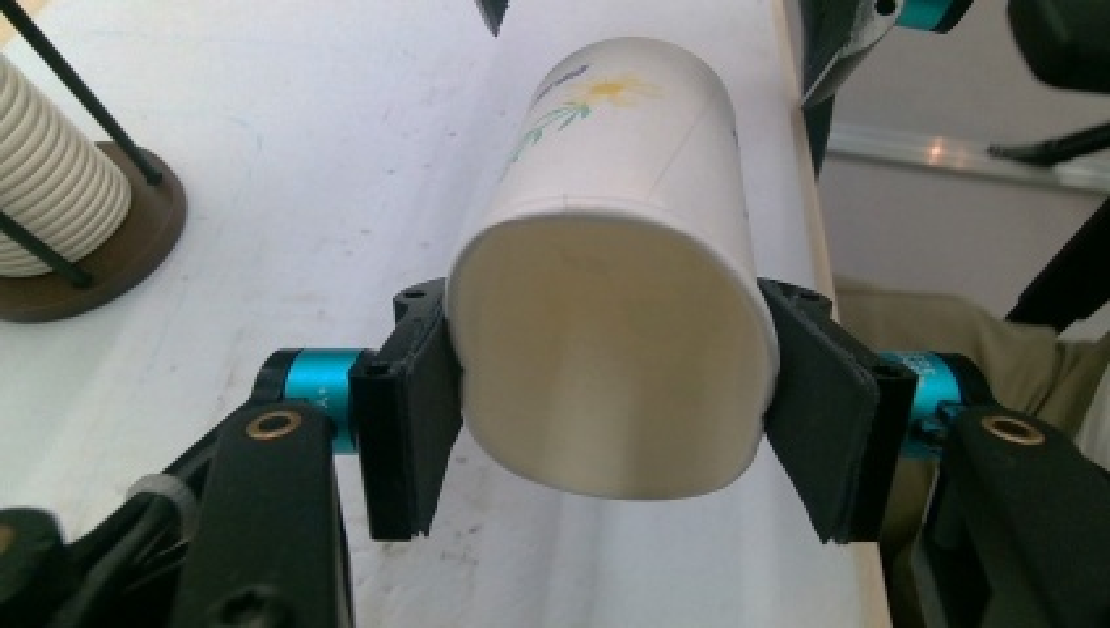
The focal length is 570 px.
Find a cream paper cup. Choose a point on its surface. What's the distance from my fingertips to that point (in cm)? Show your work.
Where the fingertips would meet: at (603, 351), depth ≈ 11.4 cm
Cream paper cup: at (611, 320), depth ≈ 8.6 cm
Ahead = object depth - fingertip depth = 8.6 - 11.4 = -2.8 cm
Right of the fingertips ≈ -0.1 cm
Down from the fingertips ≈ -0.6 cm
Total distance = √(ahead² + right² + down²) = √((-2.8)² + (-0.1)² + (-0.6)²) = 2.9 cm
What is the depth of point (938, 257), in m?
0.895
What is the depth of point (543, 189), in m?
0.080
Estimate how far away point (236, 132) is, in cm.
32.6
